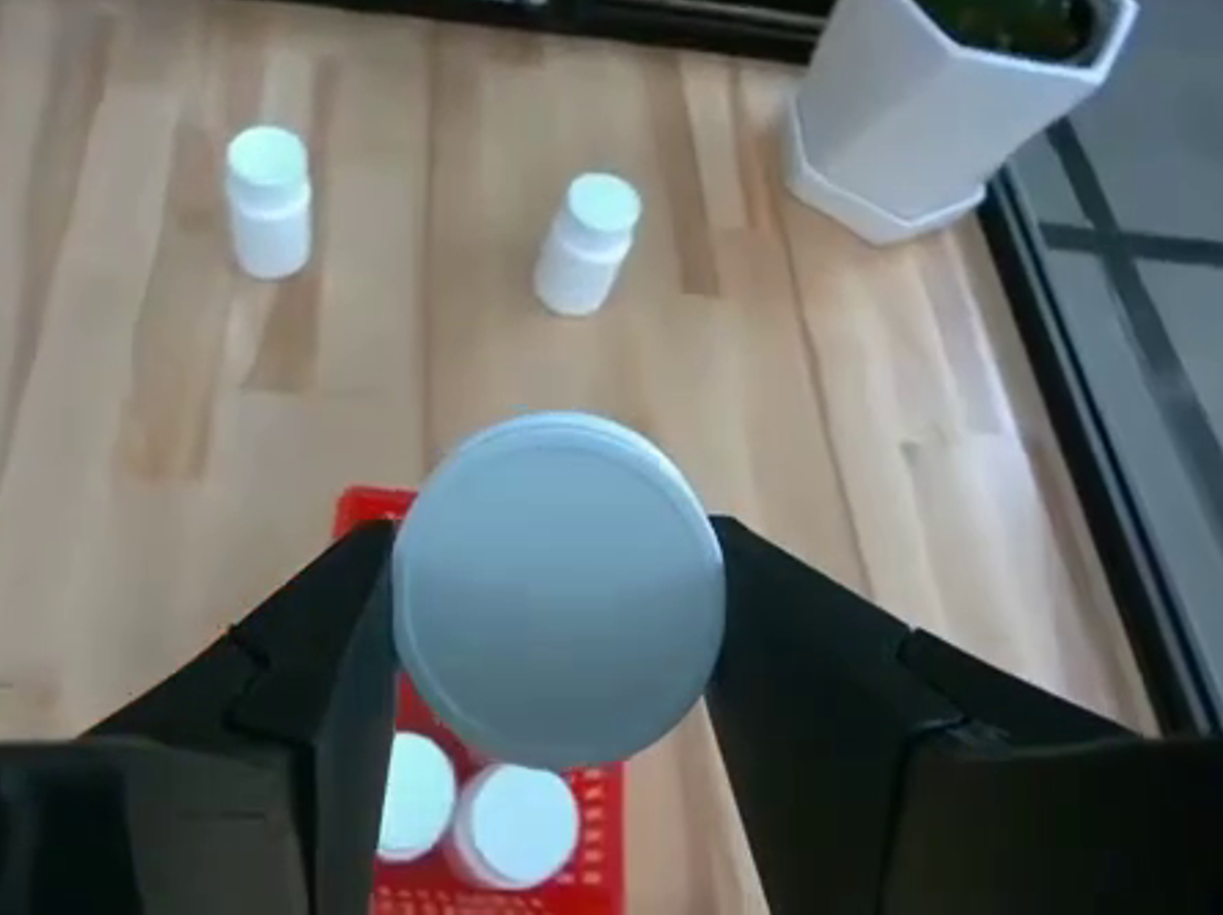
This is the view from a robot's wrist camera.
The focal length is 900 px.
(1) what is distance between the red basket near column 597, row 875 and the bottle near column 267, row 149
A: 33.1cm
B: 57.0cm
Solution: A
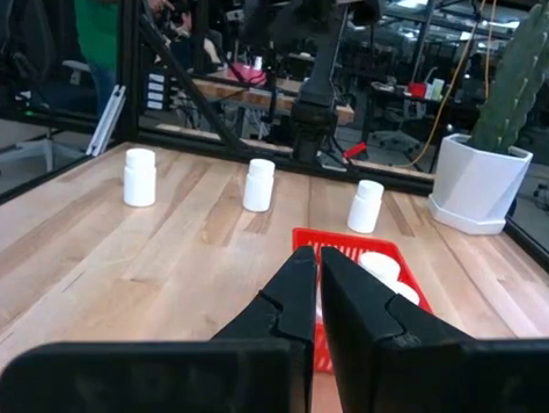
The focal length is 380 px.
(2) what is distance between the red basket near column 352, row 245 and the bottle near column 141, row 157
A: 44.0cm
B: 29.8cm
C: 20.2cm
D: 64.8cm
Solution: B
